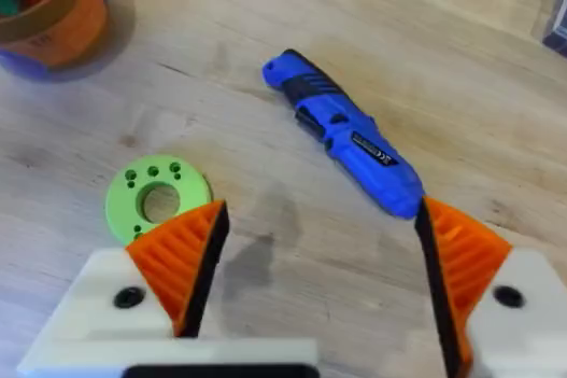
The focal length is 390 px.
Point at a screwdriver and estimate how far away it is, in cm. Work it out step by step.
Pixel: (341, 136)
Edge pixels: (327, 153), (367, 115)
Size in the image = sqrt((367 - 327)**2 + (153 - 115)**2) = 55 px
Physical size ~ 5.2 cm
Depth = focal length * physical size / size in the image = 390 * 5.2 / 55 = 36.9 cm
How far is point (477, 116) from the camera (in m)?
0.43
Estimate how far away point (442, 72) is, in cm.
44.1
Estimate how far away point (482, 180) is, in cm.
42.0
